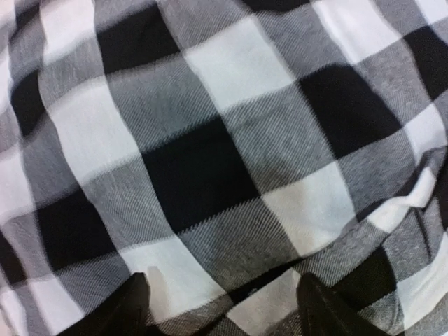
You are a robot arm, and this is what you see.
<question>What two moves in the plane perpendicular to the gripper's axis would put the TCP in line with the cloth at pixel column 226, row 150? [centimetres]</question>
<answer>right: 0.1 and up: 5.1</answer>
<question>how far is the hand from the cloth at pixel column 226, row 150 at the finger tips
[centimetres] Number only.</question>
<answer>5.8</answer>
